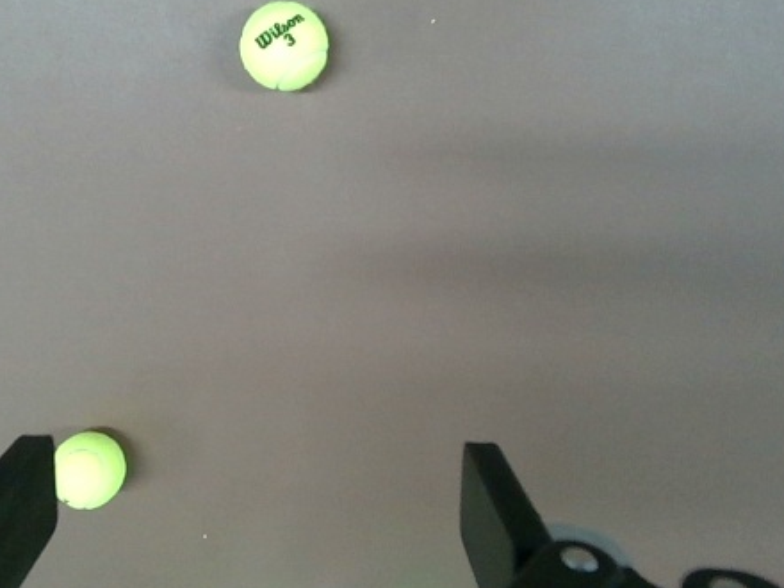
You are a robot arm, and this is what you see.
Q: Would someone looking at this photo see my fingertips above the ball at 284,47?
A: no
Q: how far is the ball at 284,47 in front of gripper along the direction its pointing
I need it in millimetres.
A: 371 millimetres
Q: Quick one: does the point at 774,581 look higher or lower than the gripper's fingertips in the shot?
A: lower
